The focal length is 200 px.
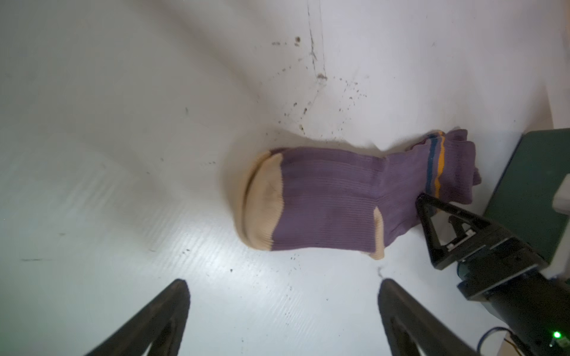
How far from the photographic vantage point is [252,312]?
0.581ft

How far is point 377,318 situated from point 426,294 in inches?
4.12

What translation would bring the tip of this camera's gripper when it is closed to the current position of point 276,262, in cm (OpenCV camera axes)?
(-0.7, 2.1, 8.5)

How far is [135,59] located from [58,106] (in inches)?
1.80

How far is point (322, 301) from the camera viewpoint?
0.694ft

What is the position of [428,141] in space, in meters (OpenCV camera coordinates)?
(0.167, -0.039, 0.230)

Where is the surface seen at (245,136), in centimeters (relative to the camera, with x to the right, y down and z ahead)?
(-2.9, -2.9, 15.1)

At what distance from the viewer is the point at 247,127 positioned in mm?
150

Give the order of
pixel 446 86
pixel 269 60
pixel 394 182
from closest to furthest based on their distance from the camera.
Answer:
1. pixel 269 60
2. pixel 394 182
3. pixel 446 86

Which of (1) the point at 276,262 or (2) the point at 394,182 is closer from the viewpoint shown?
(1) the point at 276,262

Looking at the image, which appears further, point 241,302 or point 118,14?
point 241,302

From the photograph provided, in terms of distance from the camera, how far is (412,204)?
9.49 inches

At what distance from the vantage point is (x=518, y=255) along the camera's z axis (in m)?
0.170

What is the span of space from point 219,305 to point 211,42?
0.606 ft

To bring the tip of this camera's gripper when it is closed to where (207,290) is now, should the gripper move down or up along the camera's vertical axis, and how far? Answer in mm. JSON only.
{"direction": "down", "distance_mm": 33}

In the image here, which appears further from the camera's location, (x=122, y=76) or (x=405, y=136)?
(x=405, y=136)

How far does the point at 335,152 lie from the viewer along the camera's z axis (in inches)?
7.00

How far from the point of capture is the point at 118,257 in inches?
5.05

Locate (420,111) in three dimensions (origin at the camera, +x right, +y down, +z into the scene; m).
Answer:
(0.156, -0.072, 0.229)

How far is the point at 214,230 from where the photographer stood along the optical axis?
152mm

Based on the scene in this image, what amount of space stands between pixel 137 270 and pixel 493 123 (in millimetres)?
482

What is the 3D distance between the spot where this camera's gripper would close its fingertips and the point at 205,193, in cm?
8.6

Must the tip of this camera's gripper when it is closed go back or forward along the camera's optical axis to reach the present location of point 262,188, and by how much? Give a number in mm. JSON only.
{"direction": "forward", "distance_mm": 62}

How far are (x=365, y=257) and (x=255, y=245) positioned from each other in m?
0.137

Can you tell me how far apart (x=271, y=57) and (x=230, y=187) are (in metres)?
0.097

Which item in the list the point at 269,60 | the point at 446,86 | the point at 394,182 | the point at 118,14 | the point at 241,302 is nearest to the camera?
the point at 118,14

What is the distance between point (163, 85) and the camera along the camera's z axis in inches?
4.89
